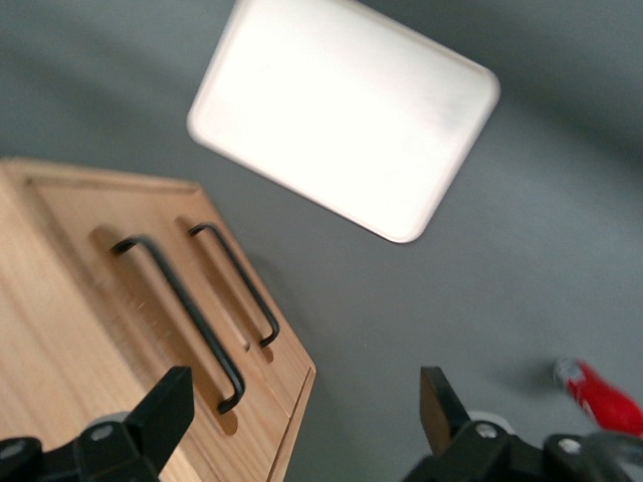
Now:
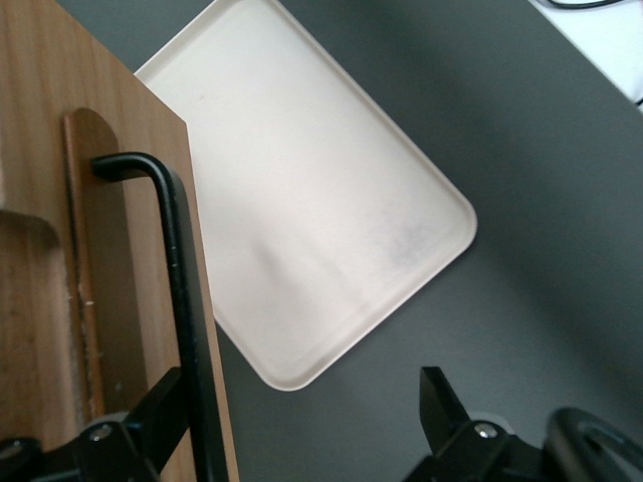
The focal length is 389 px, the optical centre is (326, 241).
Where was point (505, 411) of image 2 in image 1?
[555, 200]
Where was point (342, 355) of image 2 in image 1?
[435, 207]
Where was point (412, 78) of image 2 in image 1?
out of view
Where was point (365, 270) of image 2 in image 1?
[431, 143]
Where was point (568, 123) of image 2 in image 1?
out of view
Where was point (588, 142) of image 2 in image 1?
out of view
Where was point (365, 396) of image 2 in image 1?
[460, 226]
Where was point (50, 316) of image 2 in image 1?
moved
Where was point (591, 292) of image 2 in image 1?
[591, 100]
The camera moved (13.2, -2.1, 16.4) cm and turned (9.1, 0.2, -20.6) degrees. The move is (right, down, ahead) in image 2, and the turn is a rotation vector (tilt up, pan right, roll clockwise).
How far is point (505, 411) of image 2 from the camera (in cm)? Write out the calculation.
In image 1: (555, 200)
Lens distortion: small
Corrected for the turn = (555, 200) rotated by (-9.1, -0.2, 20.6) degrees = (545, 344)
Disparity in y = 344 - 411 = -67 px
Pixels from centre = 344 - 241 = 103 px
Depth = (focal length × move down - pixels from centre × move ahead) / disparity = (389 × (-2.1) - 103 × 16.4) / (-67) = (-816.9 - 1689.2) / (-67) = -2506.1 / (-67) = 37.4 cm
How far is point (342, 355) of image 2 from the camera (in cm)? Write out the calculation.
In image 1: (435, 207)
Lens distortion: small
Corrected for the turn = (435, 207) rotated by (-9.1, -0.2, 20.6) degrees = (428, 308)
Disparity in x = 428 - 342 = 86 px
Pixels from centre = 428 - 326 = 102 px
Depth = (focal length × move right - pixels from centre × move ahead) / disparity = (389 × 13.2 - 102 × 16.4) / 86 = (5134.8 - 1672.8) / 86 = 3462 / 86 = 40.3 cm
